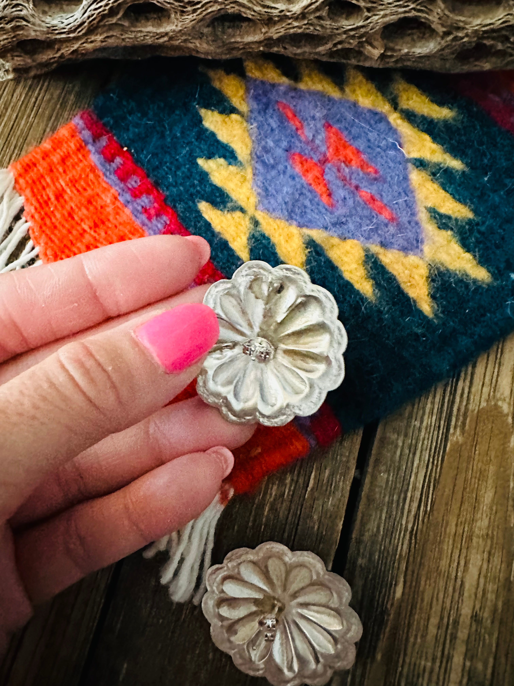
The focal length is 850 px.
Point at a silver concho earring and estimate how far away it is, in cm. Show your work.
Position in the image: (272, 346)
Opposite edges: (260, 422), (284, 265)
Size in the image = sqrt((284 - 260)^2 + (422 - 265)^2) = 159 px
True size: about 3.4 cm
Distance from the camera = focal length * true size / size in the image = 850 * 3.4 / 159 = 18.2 cm
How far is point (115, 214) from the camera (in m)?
0.20
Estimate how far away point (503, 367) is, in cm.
18.6
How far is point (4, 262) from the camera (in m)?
0.19
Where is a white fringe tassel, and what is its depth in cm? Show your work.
Position in the image: (189, 555)
Opposite edges: (173, 599), (218, 494)
Size in the image = sqrt((218 - 173)^2 + (599 - 494)^2) = 114 px
True size: about 2.4 cm
Distance from the camera = focal length * true size / size in the image = 850 * 2.4 / 114 = 17.9 cm
